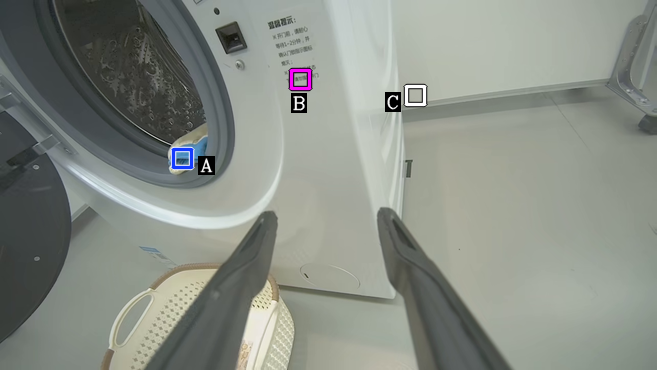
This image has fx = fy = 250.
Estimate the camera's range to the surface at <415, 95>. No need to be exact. 69 centimeters
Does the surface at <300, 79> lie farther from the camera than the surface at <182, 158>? no
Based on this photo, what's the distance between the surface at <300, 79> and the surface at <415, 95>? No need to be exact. 59 centimeters
